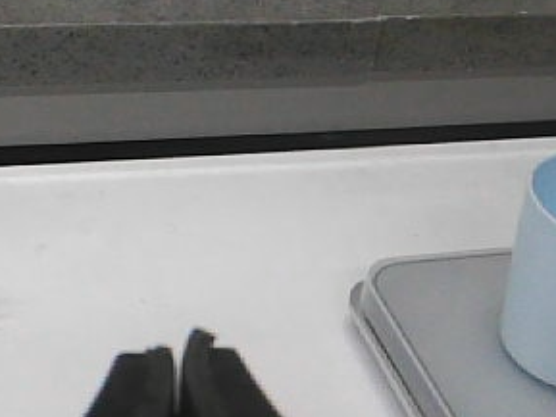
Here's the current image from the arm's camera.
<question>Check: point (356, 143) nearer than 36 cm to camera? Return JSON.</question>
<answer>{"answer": false}</answer>
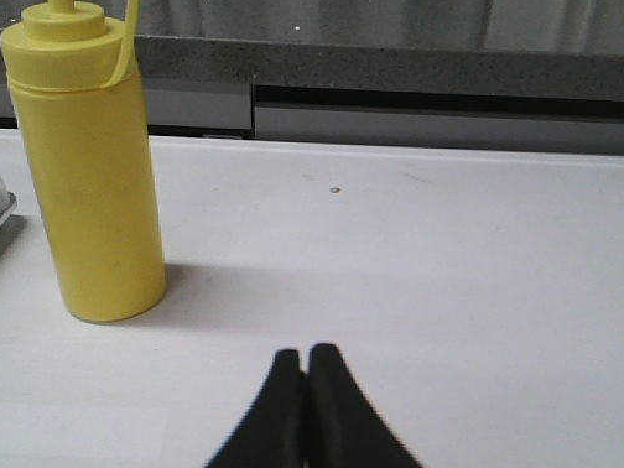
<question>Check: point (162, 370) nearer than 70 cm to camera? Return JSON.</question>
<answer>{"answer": true}</answer>
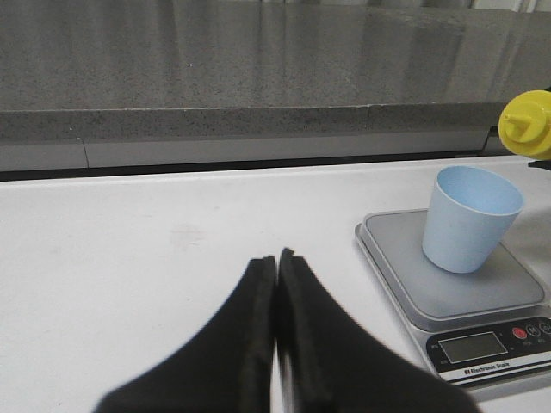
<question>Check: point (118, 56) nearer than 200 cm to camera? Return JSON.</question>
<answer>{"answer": true}</answer>
